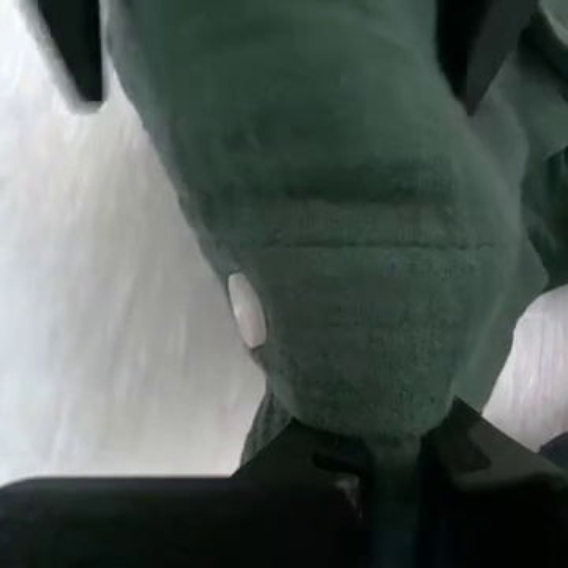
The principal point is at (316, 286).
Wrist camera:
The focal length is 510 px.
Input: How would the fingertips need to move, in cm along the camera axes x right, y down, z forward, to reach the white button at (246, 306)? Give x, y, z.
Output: (-2.2, -1.5, -2.4)
